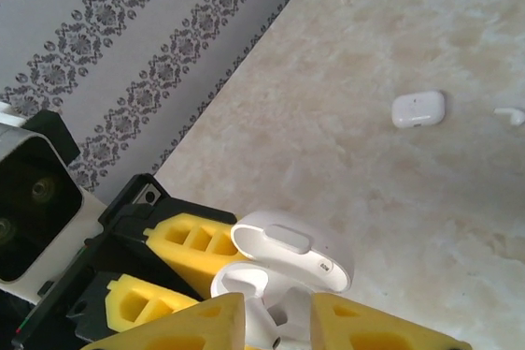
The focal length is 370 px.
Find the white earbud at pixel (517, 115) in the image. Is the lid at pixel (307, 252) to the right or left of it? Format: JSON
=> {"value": "left"}
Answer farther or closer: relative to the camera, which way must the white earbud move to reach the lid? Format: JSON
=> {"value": "closer"}
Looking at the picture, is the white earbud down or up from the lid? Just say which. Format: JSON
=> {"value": "up"}
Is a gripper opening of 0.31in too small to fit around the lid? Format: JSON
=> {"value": true}
